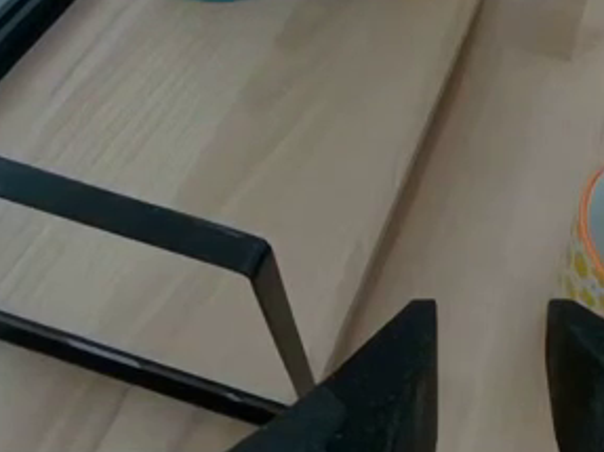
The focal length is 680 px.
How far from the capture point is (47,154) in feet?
1.231

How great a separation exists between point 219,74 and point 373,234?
0.444 feet

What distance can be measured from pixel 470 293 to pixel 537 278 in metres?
0.039

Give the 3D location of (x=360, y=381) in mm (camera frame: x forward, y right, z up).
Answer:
(76, 7, -17)

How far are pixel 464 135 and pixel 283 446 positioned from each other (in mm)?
376

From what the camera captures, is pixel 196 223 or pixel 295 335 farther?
pixel 295 335

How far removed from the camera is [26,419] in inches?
13.75

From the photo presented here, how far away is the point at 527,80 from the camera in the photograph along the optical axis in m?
0.439

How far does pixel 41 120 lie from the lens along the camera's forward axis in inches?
15.27

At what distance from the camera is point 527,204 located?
1.266 ft

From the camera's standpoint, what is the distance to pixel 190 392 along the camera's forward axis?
12.66 inches

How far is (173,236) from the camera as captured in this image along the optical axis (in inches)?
7.20

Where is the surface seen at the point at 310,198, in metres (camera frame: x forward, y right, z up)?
(0.347, 0.006, 0.014)

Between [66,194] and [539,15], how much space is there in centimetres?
39.3

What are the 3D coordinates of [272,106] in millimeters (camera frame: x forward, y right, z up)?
(381, -14, 65)

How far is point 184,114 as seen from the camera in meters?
0.383

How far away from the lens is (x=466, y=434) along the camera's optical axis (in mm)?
321

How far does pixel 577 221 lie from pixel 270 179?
0.157 metres

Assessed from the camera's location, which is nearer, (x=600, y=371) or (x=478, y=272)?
(x=600, y=371)

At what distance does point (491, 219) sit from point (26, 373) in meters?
0.252

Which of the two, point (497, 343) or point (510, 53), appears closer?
point (497, 343)

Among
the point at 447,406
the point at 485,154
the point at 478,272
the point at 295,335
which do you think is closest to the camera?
the point at 295,335

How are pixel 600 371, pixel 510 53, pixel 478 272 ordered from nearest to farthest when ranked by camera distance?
pixel 600 371
pixel 478 272
pixel 510 53
